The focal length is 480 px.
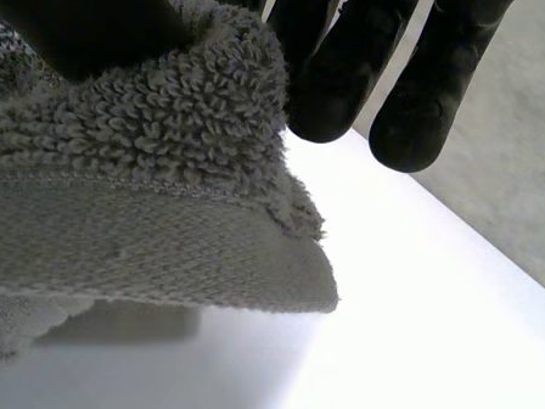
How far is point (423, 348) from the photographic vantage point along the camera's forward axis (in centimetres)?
40.3

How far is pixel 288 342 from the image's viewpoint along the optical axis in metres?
0.345

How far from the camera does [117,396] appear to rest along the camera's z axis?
272 mm

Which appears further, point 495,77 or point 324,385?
point 495,77

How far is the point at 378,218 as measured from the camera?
50.1 cm

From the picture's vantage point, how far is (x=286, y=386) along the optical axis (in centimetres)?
32.2

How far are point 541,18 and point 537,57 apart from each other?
4.3 cm

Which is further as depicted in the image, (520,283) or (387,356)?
(520,283)

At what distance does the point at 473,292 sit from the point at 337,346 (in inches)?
8.24

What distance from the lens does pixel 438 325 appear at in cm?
43.3

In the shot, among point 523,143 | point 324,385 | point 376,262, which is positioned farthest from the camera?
point 523,143

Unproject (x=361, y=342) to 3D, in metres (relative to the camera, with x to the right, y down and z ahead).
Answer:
(0.068, 0.105, 0.374)

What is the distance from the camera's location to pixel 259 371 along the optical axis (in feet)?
1.048

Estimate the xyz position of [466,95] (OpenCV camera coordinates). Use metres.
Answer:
(0.237, -0.133, 0.585)

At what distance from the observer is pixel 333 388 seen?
1.102ft

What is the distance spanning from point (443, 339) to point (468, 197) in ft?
0.818

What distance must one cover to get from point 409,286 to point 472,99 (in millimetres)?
270
